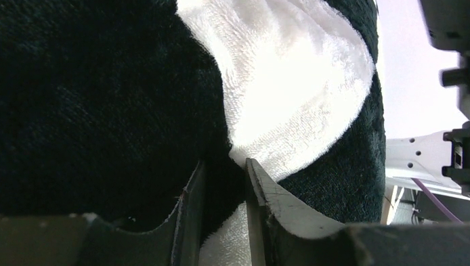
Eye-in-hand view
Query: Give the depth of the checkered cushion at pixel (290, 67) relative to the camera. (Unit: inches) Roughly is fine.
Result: 6 inches.
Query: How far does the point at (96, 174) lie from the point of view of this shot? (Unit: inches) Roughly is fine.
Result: 4 inches.
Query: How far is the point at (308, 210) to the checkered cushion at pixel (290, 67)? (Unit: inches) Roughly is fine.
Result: 4 inches.
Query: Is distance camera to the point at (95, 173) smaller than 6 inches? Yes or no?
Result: Yes.
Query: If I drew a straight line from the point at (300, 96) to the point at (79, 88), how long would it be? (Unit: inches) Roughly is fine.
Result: 4 inches.
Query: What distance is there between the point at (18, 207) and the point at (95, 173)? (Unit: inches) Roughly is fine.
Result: 1 inch.
